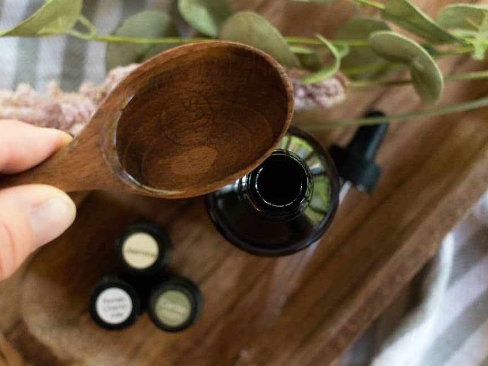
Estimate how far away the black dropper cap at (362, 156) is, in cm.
33.0
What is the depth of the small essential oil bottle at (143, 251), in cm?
33.7
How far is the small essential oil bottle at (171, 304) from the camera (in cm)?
33.8
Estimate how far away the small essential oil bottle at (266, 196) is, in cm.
30.0
